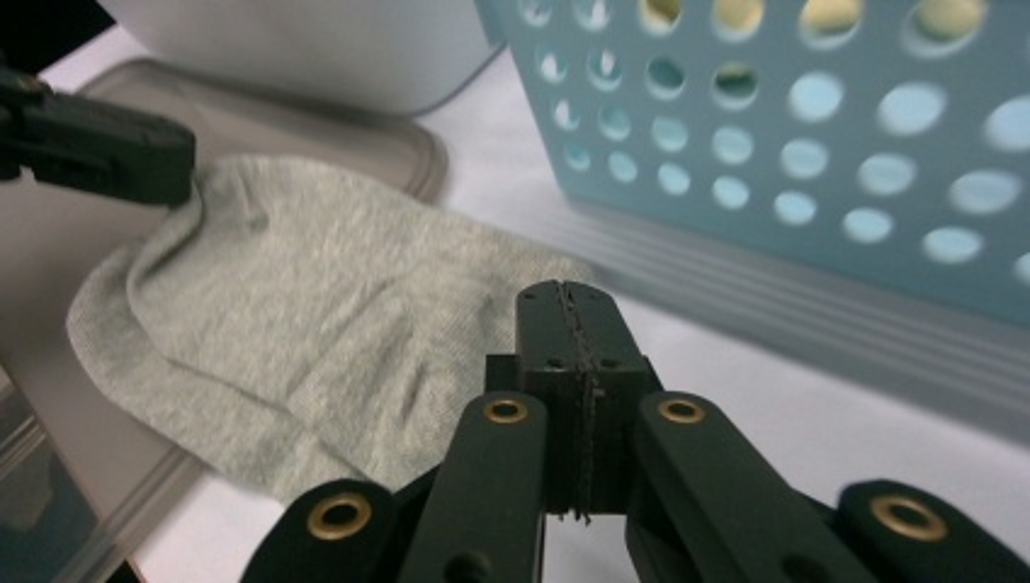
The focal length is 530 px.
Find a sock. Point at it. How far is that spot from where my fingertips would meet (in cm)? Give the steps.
Where the fingertips would meet: pixel (555, 322), depth ≈ 11.2 cm
Sock: pixel (302, 329), depth ≈ 15.5 cm
Forward = object depth − fingertip depth = 15.5 − 11.2 = 4.3 cm
Right of the fingertips ≈ -7.1 cm
Down from the fingertips ≈ 0.5 cm
Straight-line distance = √(forward² + right² + down²) = √(4.3² + (-7.1)² + 0.5²) = 8.3 cm
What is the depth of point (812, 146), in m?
0.106
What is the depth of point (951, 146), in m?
0.090
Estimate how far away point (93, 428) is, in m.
0.174
